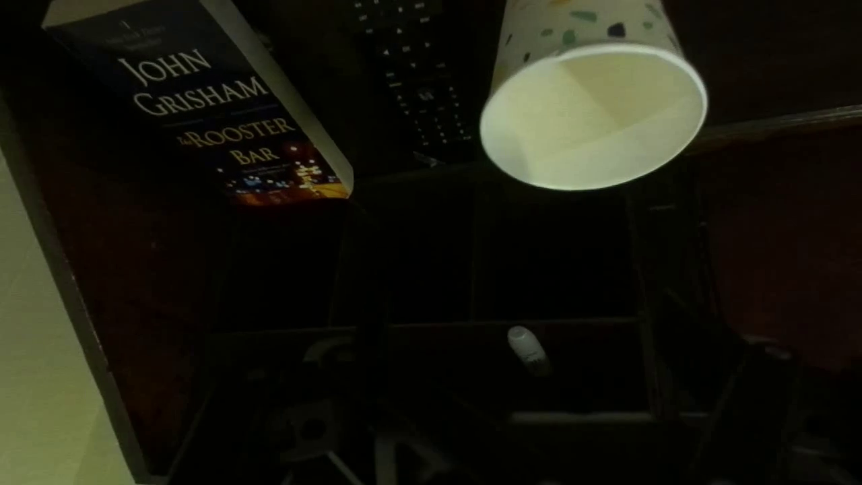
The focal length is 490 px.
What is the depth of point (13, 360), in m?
0.733
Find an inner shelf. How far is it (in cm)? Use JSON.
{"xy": [592, 320], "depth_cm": 34.0}
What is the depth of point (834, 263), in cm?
30.2
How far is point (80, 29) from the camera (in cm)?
28.1
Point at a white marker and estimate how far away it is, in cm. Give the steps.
Position in the image: (527, 347)
Opposite edges: (511, 327), (547, 374)
Size in pixels = sqrt((547 - 511)^2 + (374 - 327)^2) = 59 px
True size: about 4.6 cm
Distance from the camera = focal length * true size / size in pixels = 490 * 4.6 / 59 = 38.2 cm
